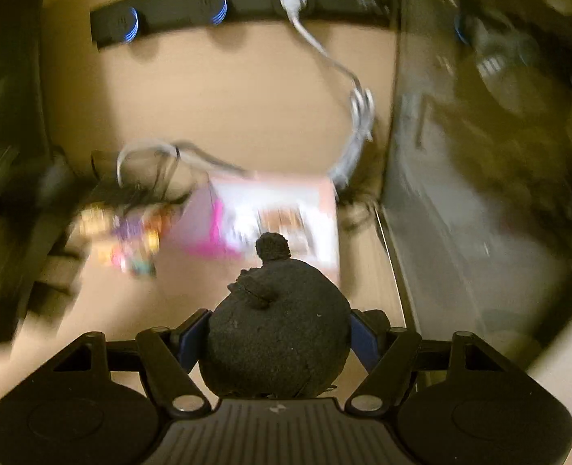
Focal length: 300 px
What's the z-distance of the surface at 288,195 from the camera? Tell me briefly.
=> 457mm or so.
How far back from the surface at 487,422 is the surface at 63,95 along the optical axis? Tell me briefly.
=> Around 386mm, I think.
Which lies at a shorter distance from the camera: the surface at 264,168 or the surface at 78,331? Answer in a sentence.
=> The surface at 78,331 is in front.
Which object lies further away from the lens, the surface at 163,347 or the surface at 146,153? Tell me briefly.
=> Probably the surface at 146,153.
